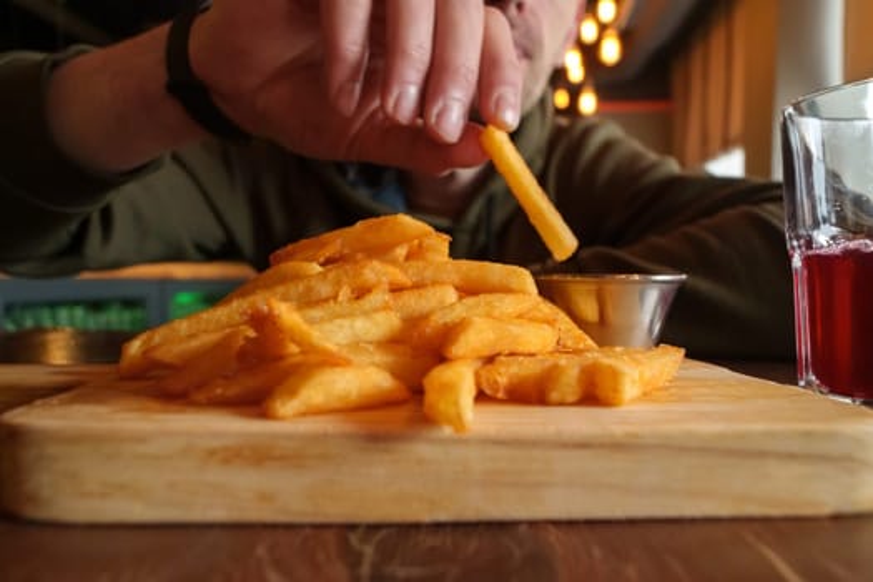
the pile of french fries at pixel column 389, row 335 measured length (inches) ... 8
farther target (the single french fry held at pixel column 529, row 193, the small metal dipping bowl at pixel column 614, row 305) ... small metal dipping bowl
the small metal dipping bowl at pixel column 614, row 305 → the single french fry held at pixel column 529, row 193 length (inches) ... 4
